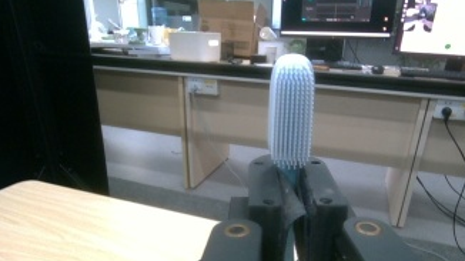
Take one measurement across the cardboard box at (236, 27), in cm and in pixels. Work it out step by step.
Physical span ~ 35.0 cm
Opposite edges: (200, 26), (258, 29)
Apparent span = sqrt((258 - 200)**2 + (29 - 26)**2) = 58 px
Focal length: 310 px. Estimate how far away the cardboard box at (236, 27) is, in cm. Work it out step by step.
Distance from the camera = focal length * physical span / apparent span = 310 * 35.0 / 58 = 187.1 cm
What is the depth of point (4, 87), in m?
1.18
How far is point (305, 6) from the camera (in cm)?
163.7
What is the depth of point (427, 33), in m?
1.46
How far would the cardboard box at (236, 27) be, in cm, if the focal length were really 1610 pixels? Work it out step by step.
Distance from the camera = focal length * physical span / apparent span = 1610 * 35.0 / 58 = 971.6 cm
